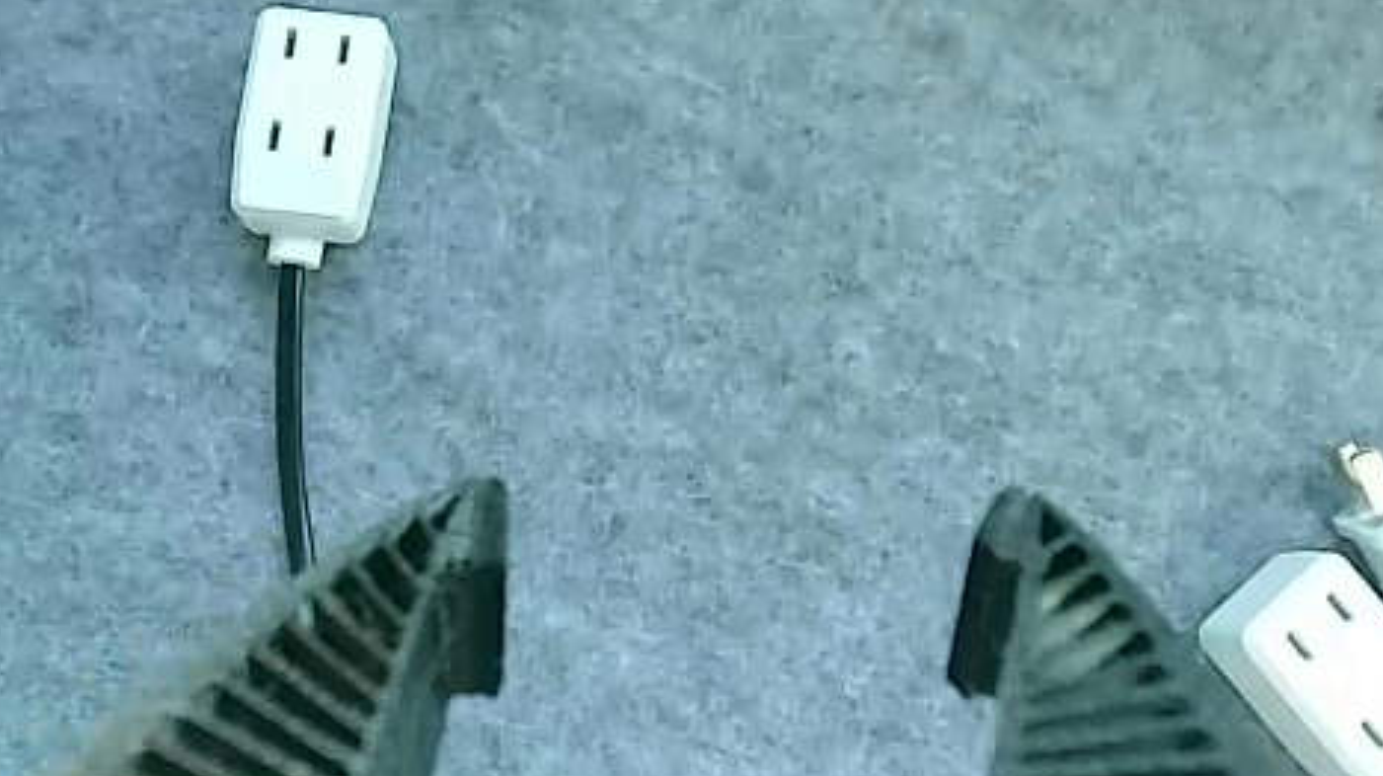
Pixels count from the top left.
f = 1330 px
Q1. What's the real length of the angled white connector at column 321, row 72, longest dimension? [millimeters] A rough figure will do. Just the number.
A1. 56

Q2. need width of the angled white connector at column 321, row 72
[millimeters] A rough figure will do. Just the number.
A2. 31

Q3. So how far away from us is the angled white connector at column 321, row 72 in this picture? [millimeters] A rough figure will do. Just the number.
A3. 291

